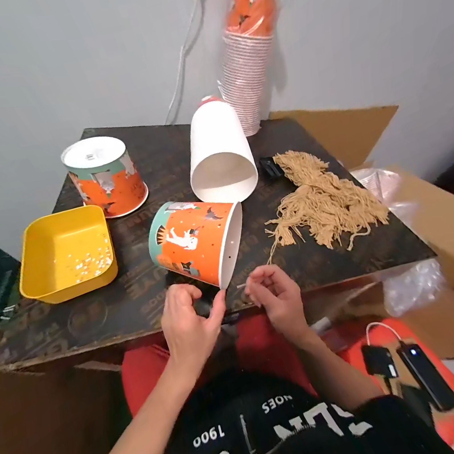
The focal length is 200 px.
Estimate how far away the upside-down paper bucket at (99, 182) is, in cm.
49.0
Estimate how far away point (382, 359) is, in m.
0.591
